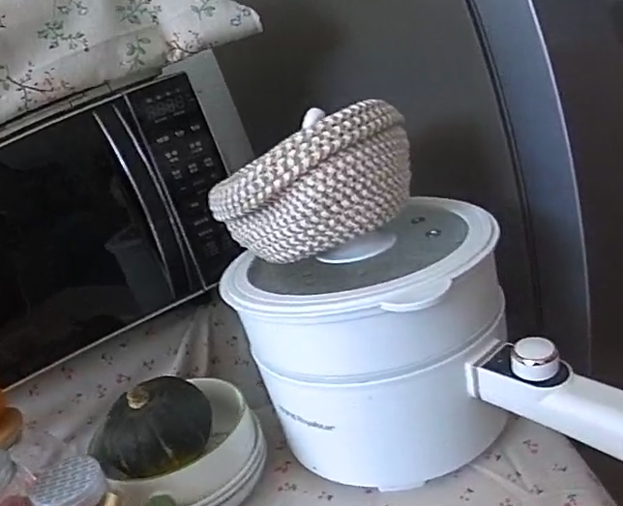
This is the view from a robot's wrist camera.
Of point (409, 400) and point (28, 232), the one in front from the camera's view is point (409, 400).
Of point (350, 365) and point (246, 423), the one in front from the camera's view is point (350, 365).
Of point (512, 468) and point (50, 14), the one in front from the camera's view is point (512, 468).
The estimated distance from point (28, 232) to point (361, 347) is 0.361 meters.
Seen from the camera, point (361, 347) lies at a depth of 0.408 meters.
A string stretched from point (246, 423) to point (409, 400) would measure 0.147 meters.
